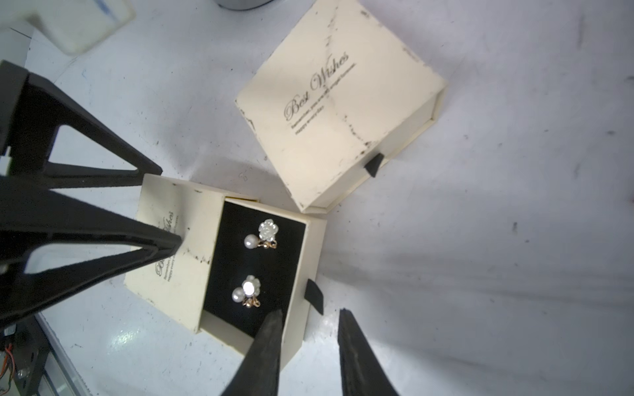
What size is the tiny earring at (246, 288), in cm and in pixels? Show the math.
Real size ≈ 1.6 cm
Edge pixels: (246, 278), (246, 306)
Size in the image = 306 − 278 = 28 px
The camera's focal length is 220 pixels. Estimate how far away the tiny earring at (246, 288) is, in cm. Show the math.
Distance = focal length × real size ÷ size in the image = 220 × 1.6 ÷ 28 = 12.6 cm
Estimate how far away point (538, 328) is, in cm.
9.6
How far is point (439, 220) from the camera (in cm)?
11.4
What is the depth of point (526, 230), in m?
0.10
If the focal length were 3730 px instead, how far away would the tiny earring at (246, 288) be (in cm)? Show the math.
Distance = focal length × real size ÷ size in the image = 3730 × 1.6 ÷ 28 = 213.1 cm
